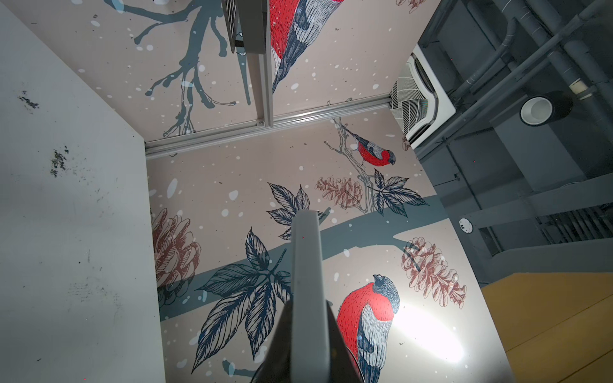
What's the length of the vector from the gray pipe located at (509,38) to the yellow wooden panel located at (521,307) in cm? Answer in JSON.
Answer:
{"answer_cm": 162.2}
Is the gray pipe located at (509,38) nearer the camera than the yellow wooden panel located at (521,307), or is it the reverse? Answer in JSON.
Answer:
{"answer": "yellow wooden panel"}
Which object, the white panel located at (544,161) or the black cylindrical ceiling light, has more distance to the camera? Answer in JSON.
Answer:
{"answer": "white panel"}
